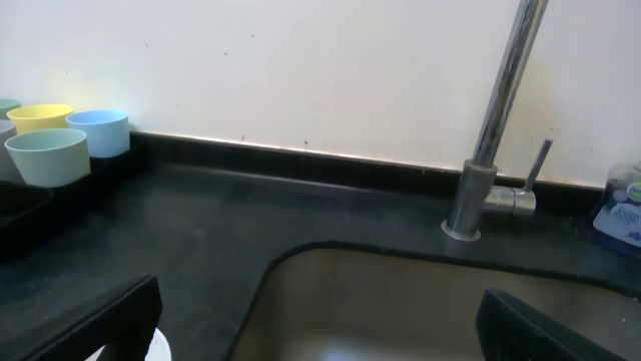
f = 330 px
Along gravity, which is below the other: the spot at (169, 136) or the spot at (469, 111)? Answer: spot at (169, 136)
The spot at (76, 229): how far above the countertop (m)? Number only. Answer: 0.000
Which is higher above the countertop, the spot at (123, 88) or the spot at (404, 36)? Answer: spot at (404, 36)
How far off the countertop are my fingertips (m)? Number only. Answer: 0.168
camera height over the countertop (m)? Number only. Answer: 0.241
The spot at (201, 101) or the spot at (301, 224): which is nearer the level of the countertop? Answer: spot at (301, 224)
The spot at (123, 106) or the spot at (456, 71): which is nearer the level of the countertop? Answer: spot at (123, 106)
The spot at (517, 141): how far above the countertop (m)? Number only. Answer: 0.096
